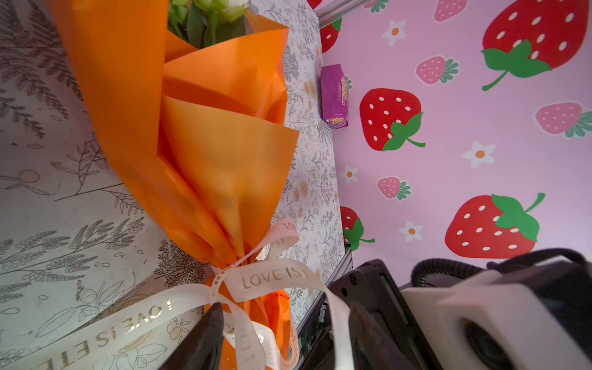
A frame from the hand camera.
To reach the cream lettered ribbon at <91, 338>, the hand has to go left.
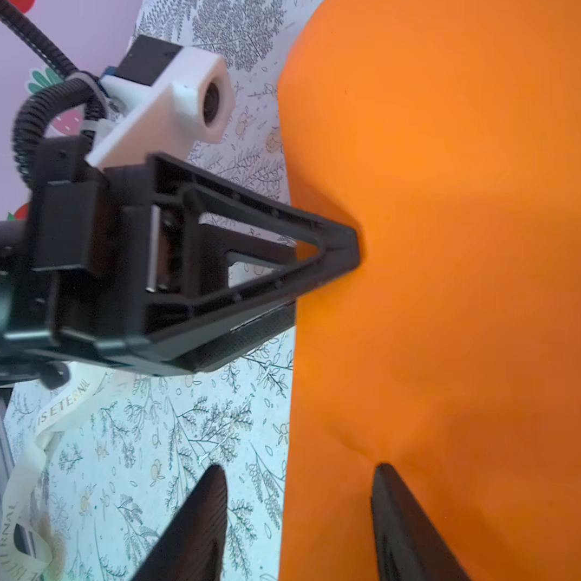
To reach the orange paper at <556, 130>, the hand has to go right.
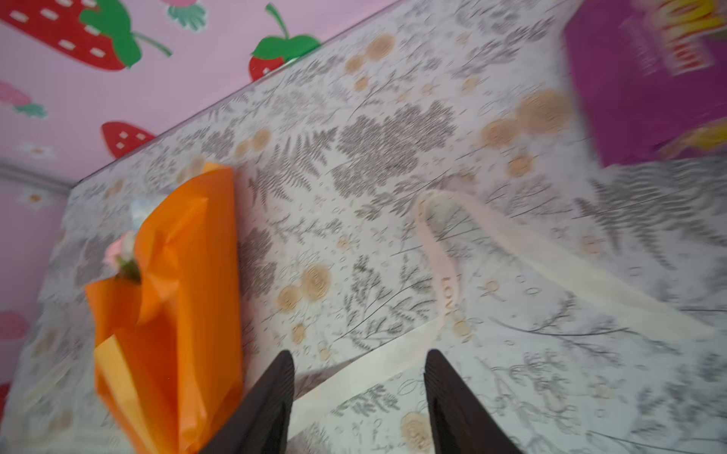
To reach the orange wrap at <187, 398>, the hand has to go left.
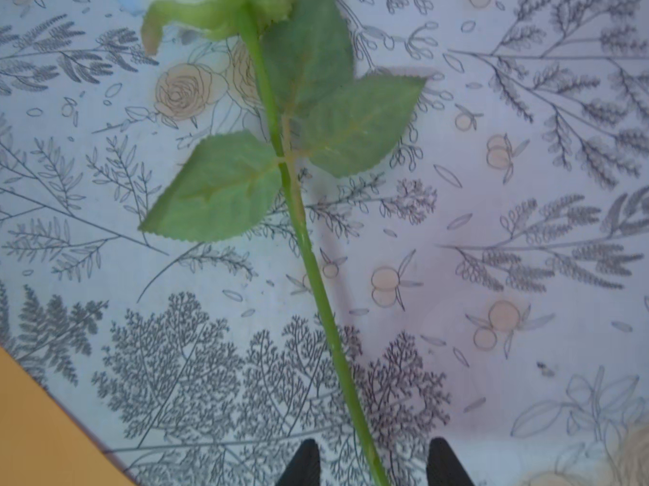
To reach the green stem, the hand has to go left.
